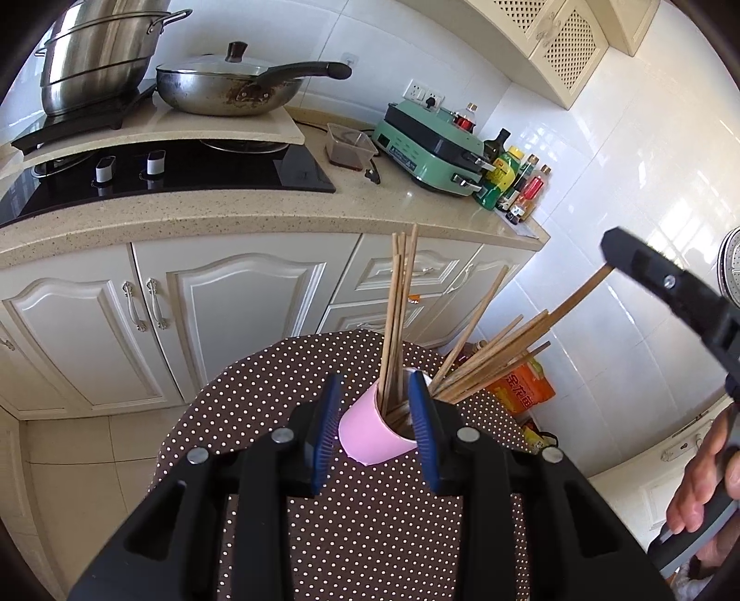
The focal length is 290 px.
[request] What's the distance from my viewpoint to the green appliance at column 430, row 144? (in inches) Roughly is fine.
[reply] The green appliance at column 430, row 144 appears at a camera distance of 25 inches.
[request] What's the distance from my viewpoint to the pink cup at column 370, row 432? (in inches) Roughly is fine.
[reply] The pink cup at column 370, row 432 appears at a camera distance of 10 inches.
[request] What's the distance from my viewpoint to pixel column 373, row 180? (in inches) Roughly is fine.
[reply] Pixel column 373, row 180 appears at a camera distance of 22 inches.
[request] What's the distance from my viewpoint to the brown dotted tablecloth at column 259, row 398? (in inches) Roughly is fine.
[reply] The brown dotted tablecloth at column 259, row 398 appears at a camera distance of 12 inches.
[request] What's the distance from my viewpoint to the counter at column 278, row 213? (in inches) Roughly is fine.
[reply] The counter at column 278, row 213 appears at a camera distance of 15 inches.
[request] What's the distance from my viewpoint to the lidded pan at column 222, row 88? (in inches) Roughly is fine.
[reply] The lidded pan at column 222, row 88 appears at a camera distance of 12 inches.
[request] What's the 3D distance pixel column 597, row 429 to the pink cup at column 370, row 432? (in inches) Roughly is fine.
[reply] The direct distance between pixel column 597, row 429 and the pink cup at column 370, row 432 works out to 43 inches.
[request] how much deeper in the frame is pixel column 597, row 429 than the black hob at column 185, row 171
(in inches) Roughly is fine.
[reply] Relative to the black hob at column 185, row 171, pixel column 597, row 429 is further back by 17 inches.
